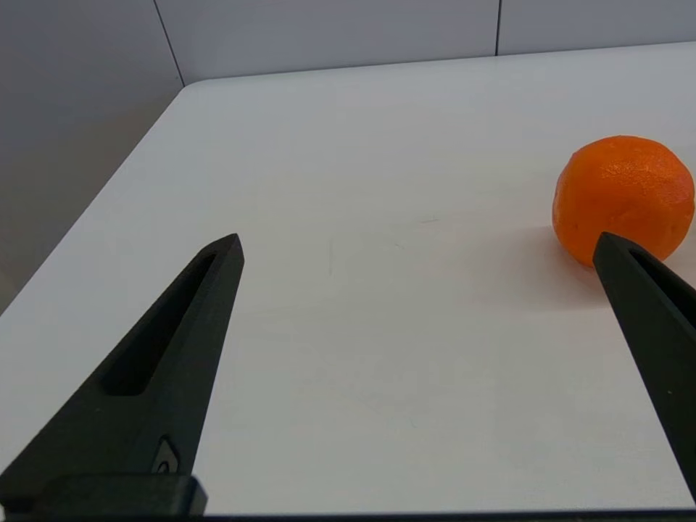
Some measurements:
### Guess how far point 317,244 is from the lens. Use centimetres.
~32.8 cm

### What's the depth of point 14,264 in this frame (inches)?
~33.2 in

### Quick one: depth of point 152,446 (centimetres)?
~7.2 cm

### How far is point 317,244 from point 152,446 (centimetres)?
~26.0 cm

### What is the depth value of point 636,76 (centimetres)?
~48.0 cm

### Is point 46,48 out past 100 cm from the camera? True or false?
false

